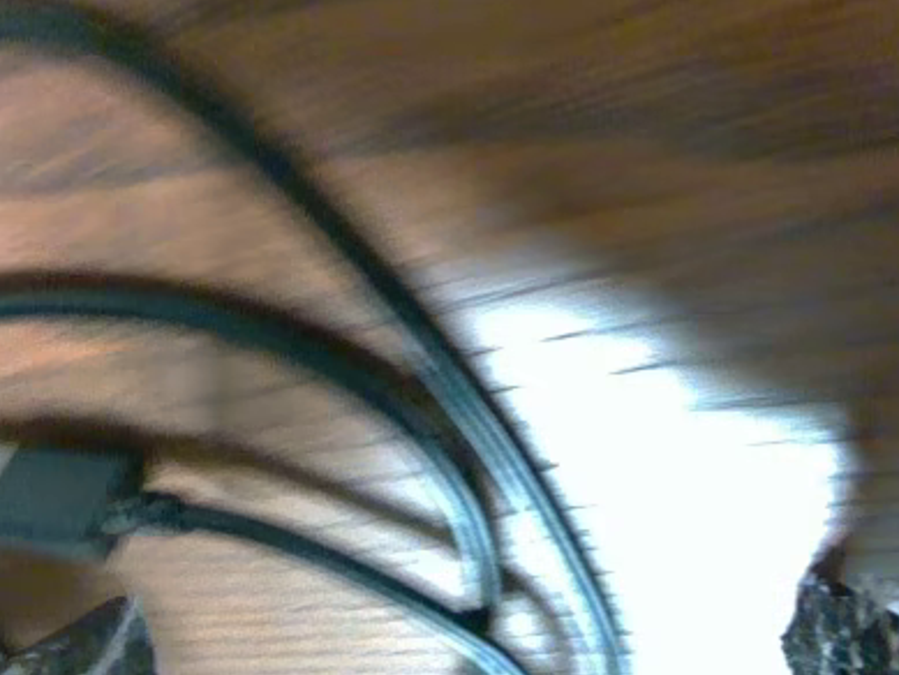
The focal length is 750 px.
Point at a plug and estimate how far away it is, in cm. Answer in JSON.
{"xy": [42, 498], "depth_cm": 10.7}
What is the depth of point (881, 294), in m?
0.070
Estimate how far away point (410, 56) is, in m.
0.070
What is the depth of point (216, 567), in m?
0.113
